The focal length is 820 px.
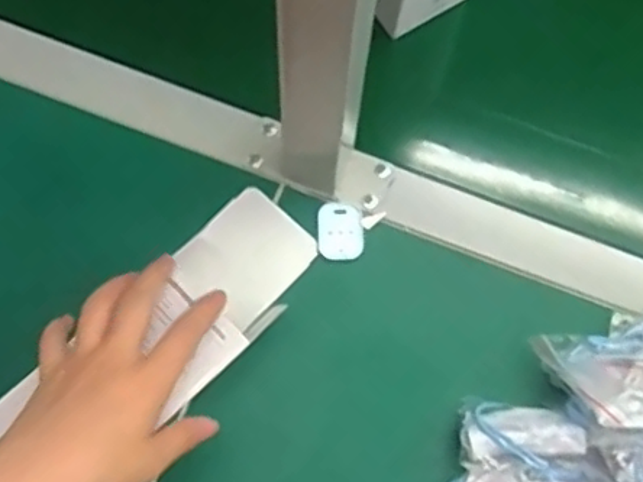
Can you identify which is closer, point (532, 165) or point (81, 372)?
point (81, 372)

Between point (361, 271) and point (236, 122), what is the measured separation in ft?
0.459

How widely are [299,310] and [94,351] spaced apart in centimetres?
16.7

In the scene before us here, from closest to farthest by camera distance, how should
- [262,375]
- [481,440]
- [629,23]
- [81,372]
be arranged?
[81,372], [481,440], [262,375], [629,23]

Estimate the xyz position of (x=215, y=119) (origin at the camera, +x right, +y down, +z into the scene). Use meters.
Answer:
(-0.076, -0.086, 0.587)

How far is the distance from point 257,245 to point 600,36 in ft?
2.138

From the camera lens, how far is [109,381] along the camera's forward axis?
0.399 meters

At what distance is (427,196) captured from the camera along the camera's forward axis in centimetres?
57.2

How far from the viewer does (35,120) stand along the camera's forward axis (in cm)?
59.1

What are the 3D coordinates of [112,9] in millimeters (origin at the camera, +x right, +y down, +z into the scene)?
(-231, -255, 913)

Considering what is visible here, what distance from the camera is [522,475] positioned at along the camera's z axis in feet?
1.602

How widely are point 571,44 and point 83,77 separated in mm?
655

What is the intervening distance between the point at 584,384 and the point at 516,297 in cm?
8.4

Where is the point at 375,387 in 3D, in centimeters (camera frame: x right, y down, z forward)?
(3.5, 9.6, 53.3)

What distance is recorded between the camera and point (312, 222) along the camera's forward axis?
1.837 feet

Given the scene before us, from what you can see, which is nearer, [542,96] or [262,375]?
[262,375]

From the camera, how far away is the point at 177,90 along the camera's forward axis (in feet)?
1.958

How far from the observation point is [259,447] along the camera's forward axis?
52.5cm

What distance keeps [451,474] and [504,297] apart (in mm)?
121

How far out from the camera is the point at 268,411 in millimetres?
532

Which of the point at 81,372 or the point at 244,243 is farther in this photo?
the point at 244,243

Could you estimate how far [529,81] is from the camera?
41.38 inches

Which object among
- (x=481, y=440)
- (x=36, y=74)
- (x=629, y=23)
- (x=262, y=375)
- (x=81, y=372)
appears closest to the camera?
(x=81, y=372)
